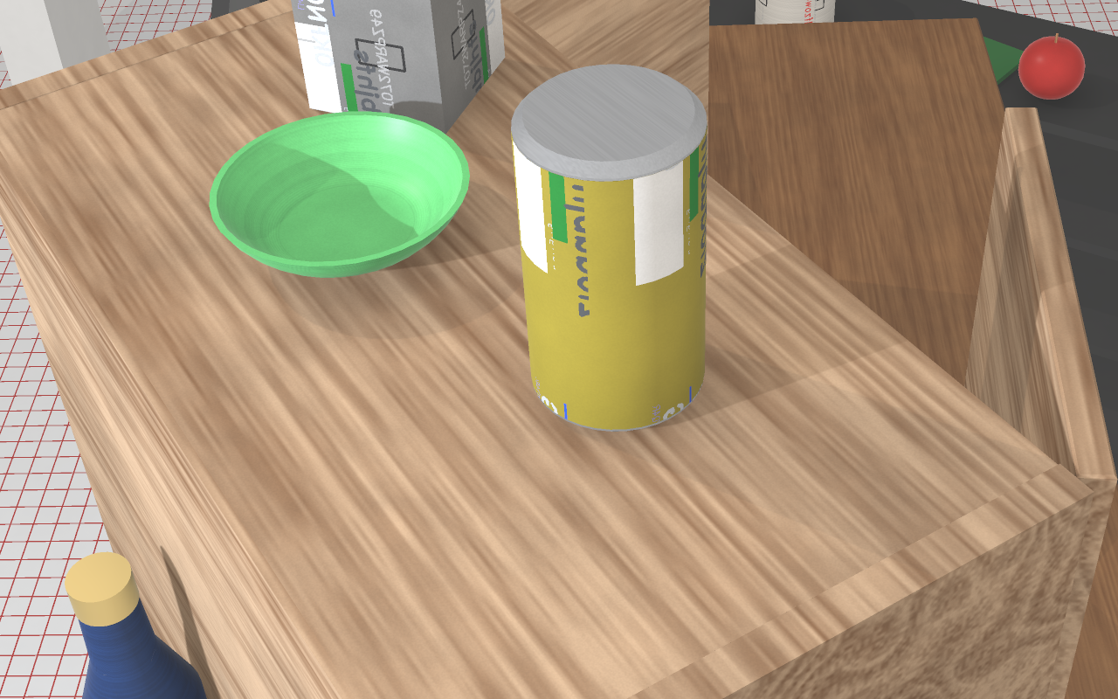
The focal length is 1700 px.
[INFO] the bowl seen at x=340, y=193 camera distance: 741 mm
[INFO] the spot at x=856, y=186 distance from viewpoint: 1346 mm
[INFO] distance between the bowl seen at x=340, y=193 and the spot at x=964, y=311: 624 mm
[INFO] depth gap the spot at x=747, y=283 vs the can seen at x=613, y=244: 124 mm
